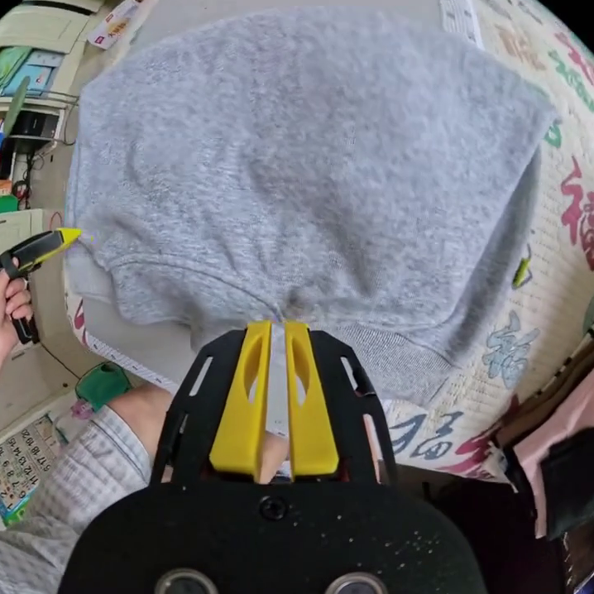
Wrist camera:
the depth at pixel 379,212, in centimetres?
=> Close to 20.5 cm.
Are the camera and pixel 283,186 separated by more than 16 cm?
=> Yes.
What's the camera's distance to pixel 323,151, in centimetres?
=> It's about 19.4 cm away.
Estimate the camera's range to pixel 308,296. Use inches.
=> Estimated at 9.8 in.
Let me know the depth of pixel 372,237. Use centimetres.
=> 21.5 cm from the camera.
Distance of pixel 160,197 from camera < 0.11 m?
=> No.
